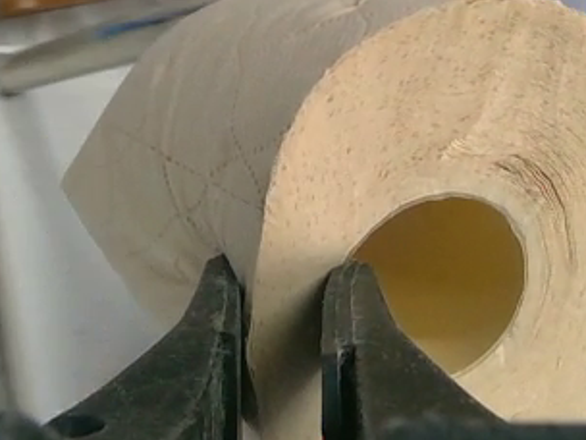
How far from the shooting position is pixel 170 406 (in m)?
0.08

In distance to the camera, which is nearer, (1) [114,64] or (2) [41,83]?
(1) [114,64]

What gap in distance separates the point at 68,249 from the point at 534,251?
0.41 m

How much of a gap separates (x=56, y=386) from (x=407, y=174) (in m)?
0.42

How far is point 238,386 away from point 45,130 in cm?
45.5

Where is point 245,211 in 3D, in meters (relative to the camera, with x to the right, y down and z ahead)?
(-0.008, -0.002, 0.131)

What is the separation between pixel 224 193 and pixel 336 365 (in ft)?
0.18

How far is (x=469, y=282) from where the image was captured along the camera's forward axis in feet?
0.54

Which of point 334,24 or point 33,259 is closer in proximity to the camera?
point 334,24

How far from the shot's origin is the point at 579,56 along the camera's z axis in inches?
5.50

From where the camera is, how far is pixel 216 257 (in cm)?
14.0

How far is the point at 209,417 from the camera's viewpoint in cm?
7.4

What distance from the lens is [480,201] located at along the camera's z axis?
0.482 ft

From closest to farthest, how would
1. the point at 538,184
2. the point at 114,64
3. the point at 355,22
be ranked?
1. the point at 355,22
2. the point at 538,184
3. the point at 114,64

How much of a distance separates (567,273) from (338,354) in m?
0.09

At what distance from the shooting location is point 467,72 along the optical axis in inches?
5.19

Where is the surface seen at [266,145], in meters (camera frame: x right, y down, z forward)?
(-0.004, -0.012, 0.126)

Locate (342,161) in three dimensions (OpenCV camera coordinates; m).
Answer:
(0.008, -0.010, 0.128)

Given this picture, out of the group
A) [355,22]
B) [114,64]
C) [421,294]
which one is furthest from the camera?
[114,64]

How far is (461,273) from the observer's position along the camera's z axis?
16.6 cm

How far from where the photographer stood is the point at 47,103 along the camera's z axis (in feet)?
1.66

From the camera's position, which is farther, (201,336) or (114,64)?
(114,64)
